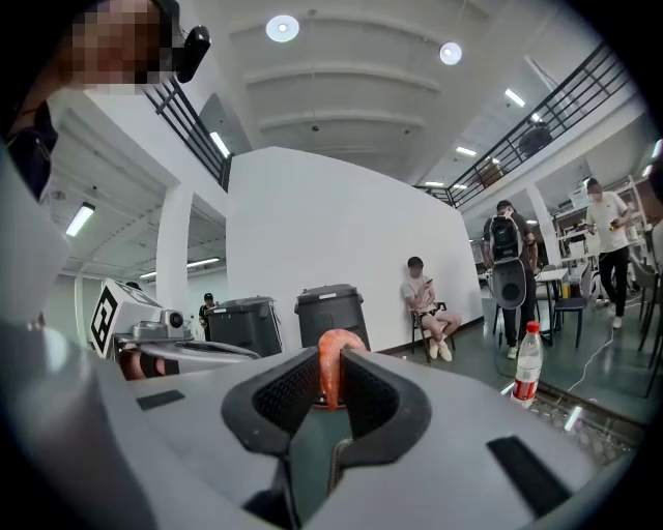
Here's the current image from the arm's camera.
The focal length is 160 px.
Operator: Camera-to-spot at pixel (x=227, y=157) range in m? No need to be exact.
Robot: 2.1 meters
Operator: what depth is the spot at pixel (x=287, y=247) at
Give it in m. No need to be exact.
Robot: 1.9 meters
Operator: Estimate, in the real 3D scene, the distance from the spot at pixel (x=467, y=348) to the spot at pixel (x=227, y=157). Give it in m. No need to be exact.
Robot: 4.6 meters
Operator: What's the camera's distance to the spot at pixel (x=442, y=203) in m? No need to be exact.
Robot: 2.2 meters
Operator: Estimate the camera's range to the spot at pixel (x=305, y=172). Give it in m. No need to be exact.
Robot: 2.0 meters
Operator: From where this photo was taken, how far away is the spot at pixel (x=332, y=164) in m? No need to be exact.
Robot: 2.1 meters
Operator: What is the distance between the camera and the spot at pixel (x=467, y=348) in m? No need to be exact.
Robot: 1.4 meters
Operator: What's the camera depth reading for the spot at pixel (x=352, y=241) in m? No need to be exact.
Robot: 2.0 meters
